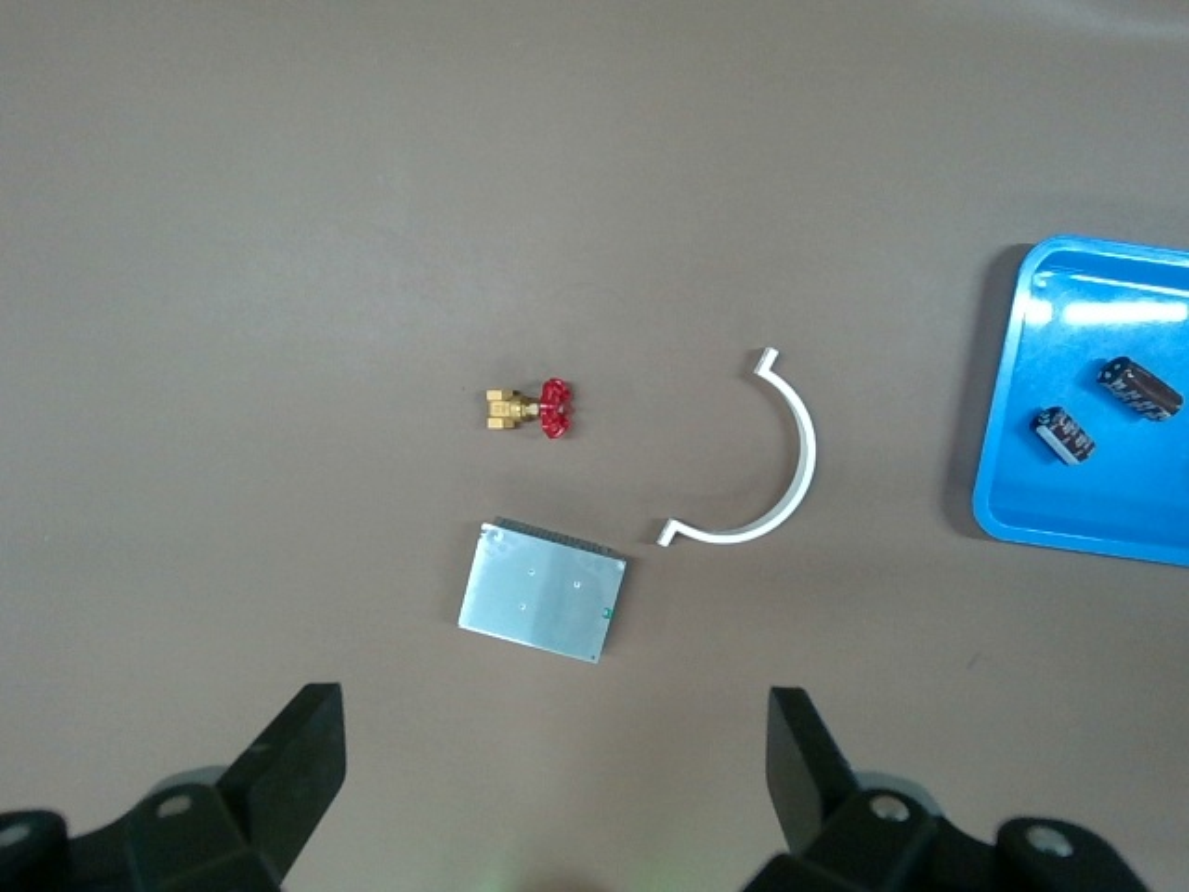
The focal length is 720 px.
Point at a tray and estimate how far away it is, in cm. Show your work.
Location: (1097, 301)
Opposite edges: (1078, 551), (1121, 243)
Size in the image = √((1121 - 1078)² + (551 - 243)²) = 311 px
True size ≈ 26.4 cm
Depth = focal length · true size / size in the image = 720 · 26.4 / 311 = 61.1 cm
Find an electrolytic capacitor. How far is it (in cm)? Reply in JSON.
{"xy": [1134, 385], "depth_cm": 61.3}
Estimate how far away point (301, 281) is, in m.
0.641
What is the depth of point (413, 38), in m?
0.614
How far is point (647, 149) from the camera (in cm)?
62.3
